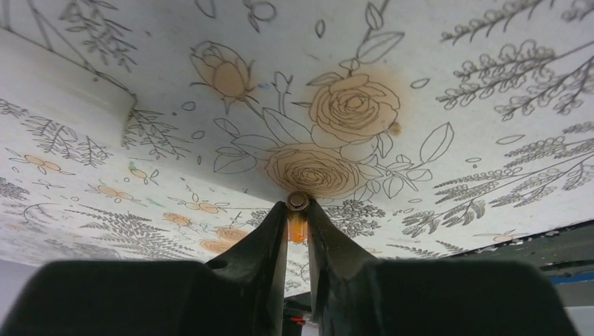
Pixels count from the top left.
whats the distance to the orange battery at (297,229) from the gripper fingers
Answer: 1.1 centimeters
